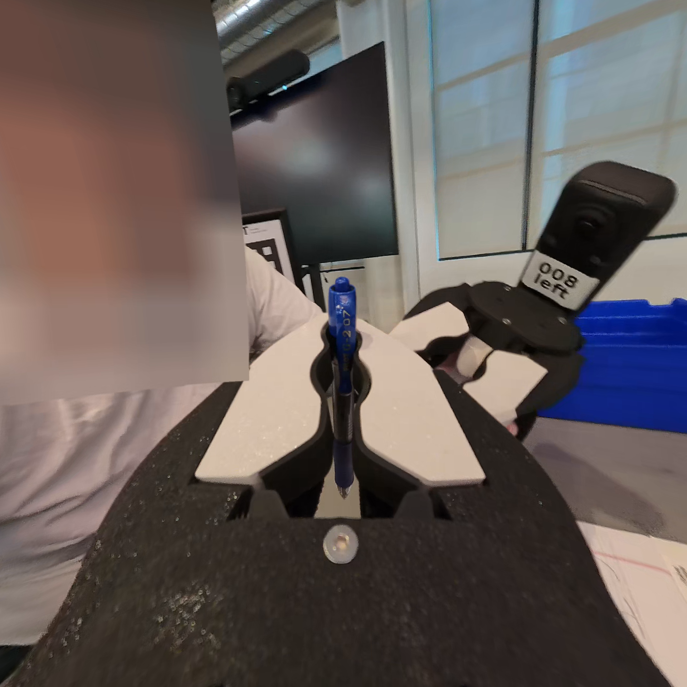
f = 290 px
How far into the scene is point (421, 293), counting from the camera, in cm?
That's 292.6 cm.

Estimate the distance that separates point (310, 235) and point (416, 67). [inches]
My estimate is 72.4 in.

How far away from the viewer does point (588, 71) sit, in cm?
197.2 cm.

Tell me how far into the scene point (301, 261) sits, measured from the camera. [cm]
Around 193.2 cm.

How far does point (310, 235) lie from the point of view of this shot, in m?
1.833 m.

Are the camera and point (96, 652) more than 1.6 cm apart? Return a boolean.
True

